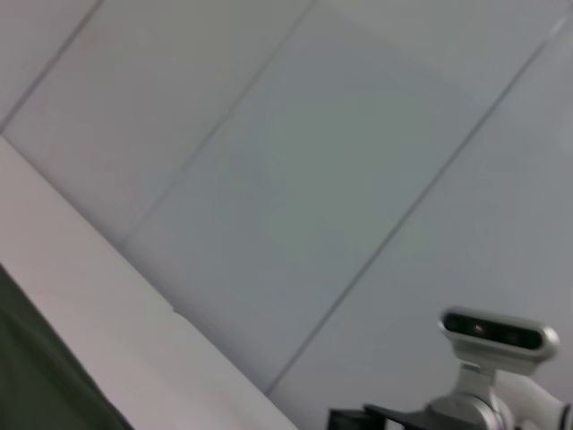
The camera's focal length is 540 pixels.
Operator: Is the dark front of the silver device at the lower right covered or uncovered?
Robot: It is uncovered.
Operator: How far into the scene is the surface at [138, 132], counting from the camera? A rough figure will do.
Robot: 110 cm
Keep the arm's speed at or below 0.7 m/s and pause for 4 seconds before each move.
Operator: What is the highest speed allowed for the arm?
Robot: 0.7 m/s
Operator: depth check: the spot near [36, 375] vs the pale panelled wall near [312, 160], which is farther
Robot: the pale panelled wall
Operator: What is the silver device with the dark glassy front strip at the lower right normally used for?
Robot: It looks like a camera, which is used for capturing images.
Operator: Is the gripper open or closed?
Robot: It can't be told from this photo, because too little of any gripper is in view.
